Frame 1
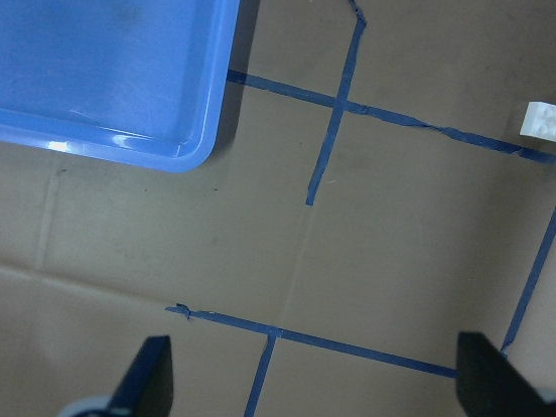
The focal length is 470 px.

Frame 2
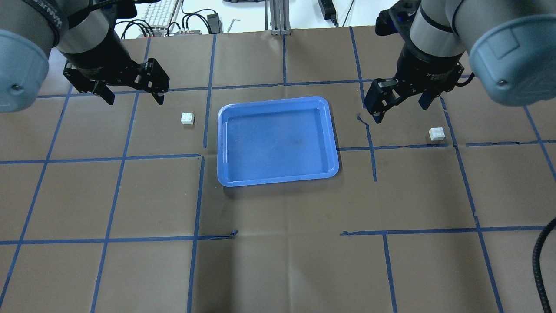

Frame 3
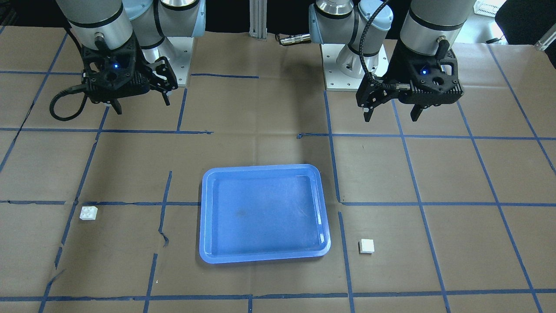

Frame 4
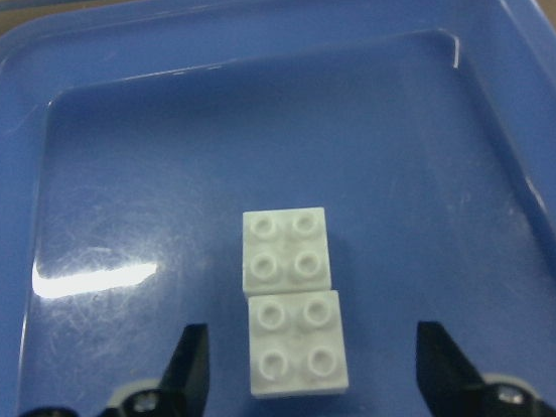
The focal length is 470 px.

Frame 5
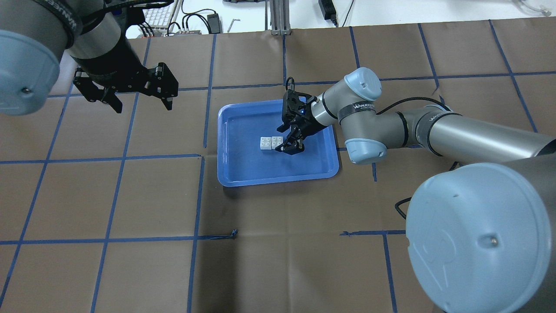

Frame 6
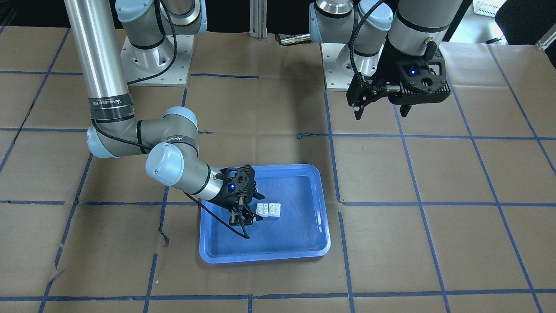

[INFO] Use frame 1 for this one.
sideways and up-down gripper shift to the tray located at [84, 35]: 19.0 centimetres left, then 15.6 centimetres up.
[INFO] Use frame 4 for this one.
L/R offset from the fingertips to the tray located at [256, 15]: 2.3 centimetres left.
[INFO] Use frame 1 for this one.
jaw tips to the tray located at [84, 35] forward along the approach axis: 28.7 centimetres.
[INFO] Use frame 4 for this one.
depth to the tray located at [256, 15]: 23.6 centimetres.
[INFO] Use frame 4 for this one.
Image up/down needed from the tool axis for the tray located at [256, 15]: Up.
